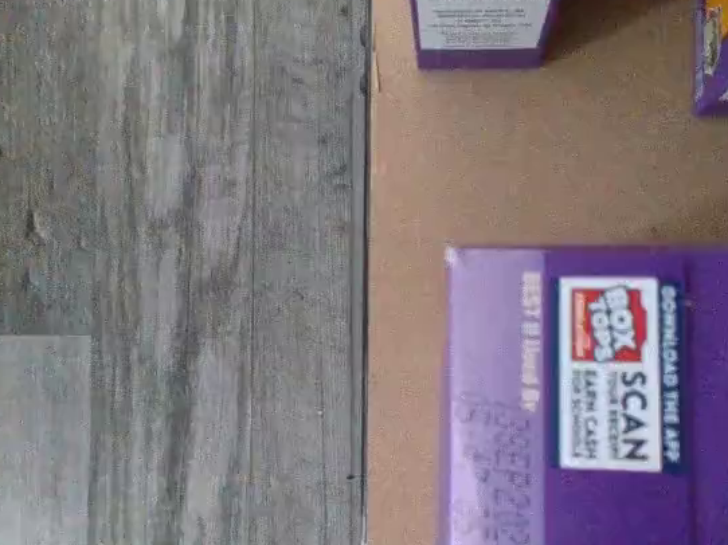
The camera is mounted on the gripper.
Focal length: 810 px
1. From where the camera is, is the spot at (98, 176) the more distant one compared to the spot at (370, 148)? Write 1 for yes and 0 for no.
1
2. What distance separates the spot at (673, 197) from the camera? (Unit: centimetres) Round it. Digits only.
30
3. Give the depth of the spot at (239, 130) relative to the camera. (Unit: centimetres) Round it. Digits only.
39
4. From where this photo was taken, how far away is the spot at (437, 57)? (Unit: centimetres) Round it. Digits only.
30
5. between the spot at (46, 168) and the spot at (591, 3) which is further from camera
spot at (46, 168)
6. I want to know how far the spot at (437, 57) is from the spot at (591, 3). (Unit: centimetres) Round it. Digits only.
6
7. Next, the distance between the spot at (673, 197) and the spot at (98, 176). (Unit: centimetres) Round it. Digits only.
26
